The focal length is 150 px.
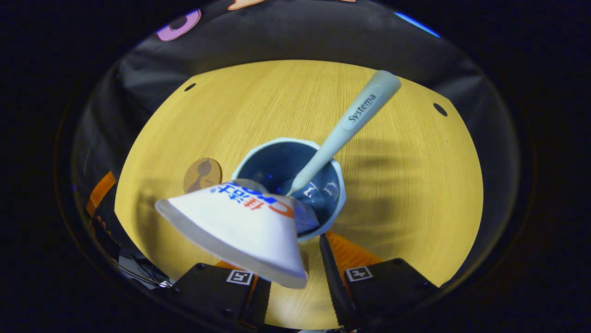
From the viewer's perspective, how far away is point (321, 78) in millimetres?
282

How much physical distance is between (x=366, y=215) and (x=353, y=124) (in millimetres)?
145

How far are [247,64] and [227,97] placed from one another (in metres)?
0.238

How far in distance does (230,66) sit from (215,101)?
27.5 cm

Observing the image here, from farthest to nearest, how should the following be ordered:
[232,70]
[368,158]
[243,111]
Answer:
1. [232,70]
2. [243,111]
3. [368,158]

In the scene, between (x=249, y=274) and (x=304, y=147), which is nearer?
(x=249, y=274)

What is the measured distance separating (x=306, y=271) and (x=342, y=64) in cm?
55.0

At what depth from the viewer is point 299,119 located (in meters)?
0.234

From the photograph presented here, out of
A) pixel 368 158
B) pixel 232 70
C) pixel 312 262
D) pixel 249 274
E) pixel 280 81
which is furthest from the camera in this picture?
pixel 232 70

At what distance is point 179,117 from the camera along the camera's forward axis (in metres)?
0.285

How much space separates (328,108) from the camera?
0.782ft

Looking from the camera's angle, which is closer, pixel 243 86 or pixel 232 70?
pixel 243 86

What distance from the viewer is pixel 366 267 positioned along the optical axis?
6.2 cm

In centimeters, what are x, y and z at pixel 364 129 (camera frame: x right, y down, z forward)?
(11.3, -7.5, 21.3)

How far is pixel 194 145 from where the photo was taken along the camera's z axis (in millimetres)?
238

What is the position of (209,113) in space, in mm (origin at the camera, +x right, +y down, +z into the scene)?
(-192, -145, 270)

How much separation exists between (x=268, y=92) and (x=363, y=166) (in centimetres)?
25.2

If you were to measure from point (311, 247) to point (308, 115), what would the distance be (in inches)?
8.91

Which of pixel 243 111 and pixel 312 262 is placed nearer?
pixel 312 262

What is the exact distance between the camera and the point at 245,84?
0.301m

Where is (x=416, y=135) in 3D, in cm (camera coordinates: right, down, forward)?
(22.4, -7.3, 19.9)

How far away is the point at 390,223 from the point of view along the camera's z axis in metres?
0.153

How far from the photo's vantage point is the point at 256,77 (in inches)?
12.29
